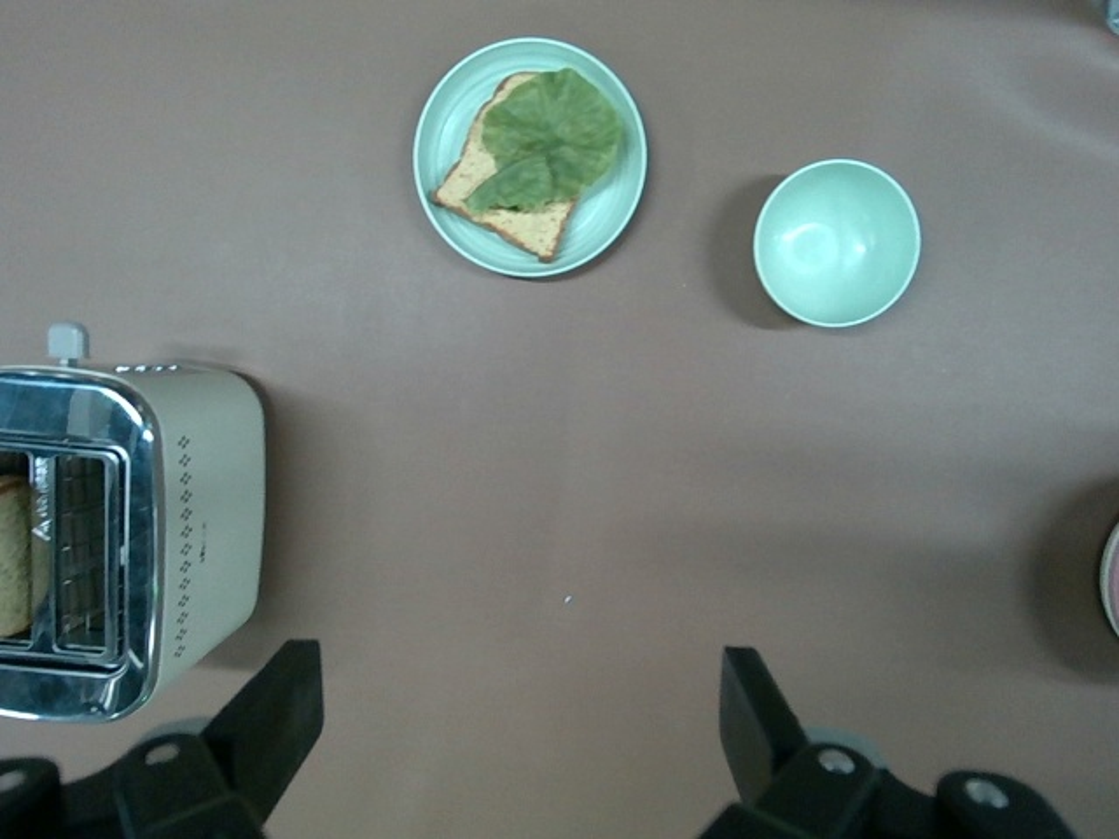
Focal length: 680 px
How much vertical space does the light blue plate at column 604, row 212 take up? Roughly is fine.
Roughly 2 cm
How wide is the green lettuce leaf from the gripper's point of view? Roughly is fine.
Roughly 10 cm
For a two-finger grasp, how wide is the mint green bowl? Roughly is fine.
Roughly 13 cm
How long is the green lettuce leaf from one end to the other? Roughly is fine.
Roughly 15 cm
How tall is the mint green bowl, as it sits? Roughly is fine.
Roughly 5 cm
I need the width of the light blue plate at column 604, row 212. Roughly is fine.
Roughly 20 cm
